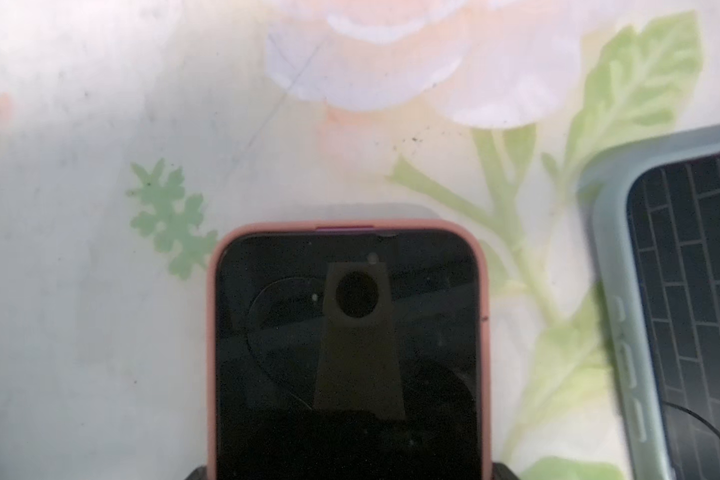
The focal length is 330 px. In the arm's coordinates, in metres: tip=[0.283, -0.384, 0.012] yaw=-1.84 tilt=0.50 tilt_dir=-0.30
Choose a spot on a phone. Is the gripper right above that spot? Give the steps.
Phone: pixel (351, 466)
Where the gripper would land: (348, 470)
Gap right in the picture ~ 0.000 m
Gap up in the picture ~ 0.006 m
Picture right, in the arm's axes = (cos(yaw), sin(yaw)) = (cos(-1.84), sin(-1.84)) = (-0.266, -0.964)
Picture up, in the arm's axes = (-sin(yaw), cos(yaw)) = (0.964, -0.266)
Move = gap right * picture right + gap up * picture up = 0.000 * (-0.266, -0.964) + 0.006 * (0.964, -0.266) = (0.006, -0.002) m
Goal = tip + move = (0.283, -0.384) + (0.006, -0.002) = (0.289, -0.386) m
Length of the move = sqrt(0.006**2 + (-0.002)**2) = 0.006 m
Lined up (within 0.02 m)? 0.006 < 0.02, so yes
